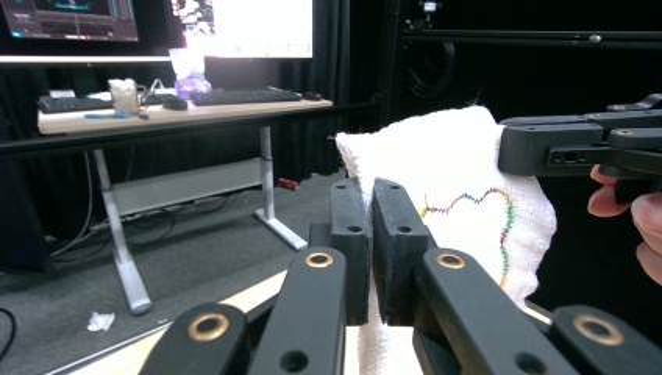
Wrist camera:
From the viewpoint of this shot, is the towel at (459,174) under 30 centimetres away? yes
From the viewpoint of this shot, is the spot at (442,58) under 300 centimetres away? yes
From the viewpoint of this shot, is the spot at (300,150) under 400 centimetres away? yes
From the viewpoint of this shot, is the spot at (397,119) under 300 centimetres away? yes
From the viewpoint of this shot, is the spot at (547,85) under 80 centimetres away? no
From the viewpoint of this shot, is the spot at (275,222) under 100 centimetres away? no
